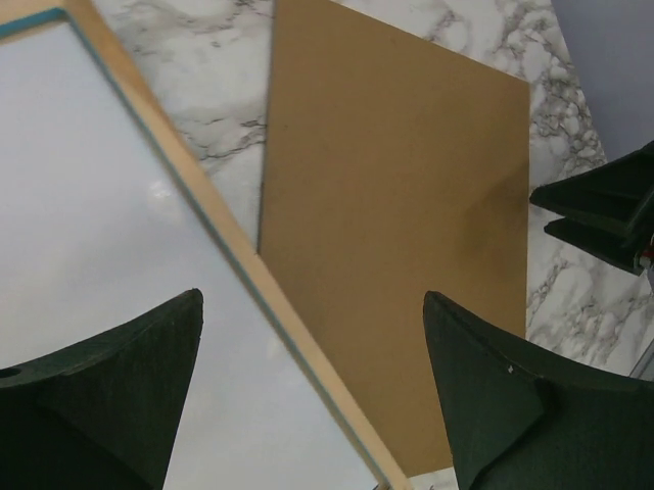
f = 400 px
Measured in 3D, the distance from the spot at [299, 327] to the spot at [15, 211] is 18.8 cm.
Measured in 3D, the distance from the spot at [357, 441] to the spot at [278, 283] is 14.6 cm.
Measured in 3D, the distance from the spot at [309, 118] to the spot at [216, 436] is 24.8 cm.
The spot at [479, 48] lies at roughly 41.9 cm from the camera.
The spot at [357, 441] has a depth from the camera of 32.4 cm.
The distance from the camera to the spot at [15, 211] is 23.1 cm.
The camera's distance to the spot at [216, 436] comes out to 28.1 cm.
